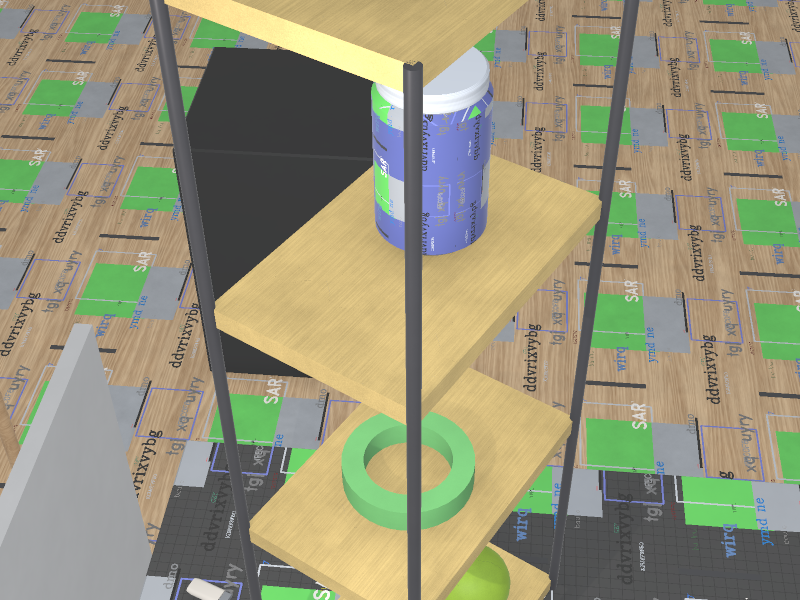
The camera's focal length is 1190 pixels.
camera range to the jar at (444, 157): 79.3 centimeters
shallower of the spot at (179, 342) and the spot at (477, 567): the spot at (477, 567)
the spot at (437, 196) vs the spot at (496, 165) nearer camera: the spot at (437, 196)
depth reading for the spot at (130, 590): 151.5 centimeters
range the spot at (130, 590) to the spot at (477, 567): 55.1 centimeters
